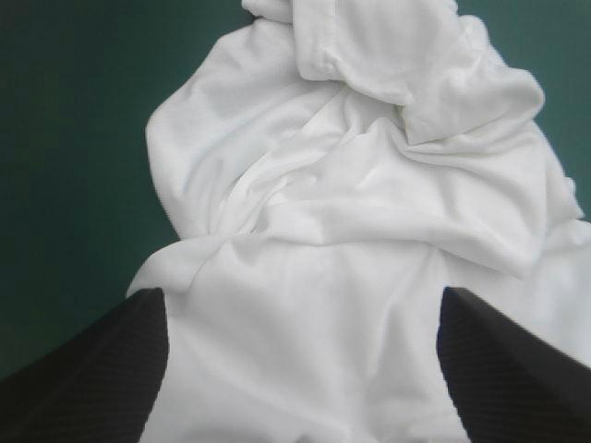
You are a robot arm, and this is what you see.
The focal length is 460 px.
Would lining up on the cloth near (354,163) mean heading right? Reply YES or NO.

YES.

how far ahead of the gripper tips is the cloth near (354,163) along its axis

148 millimeters forward.

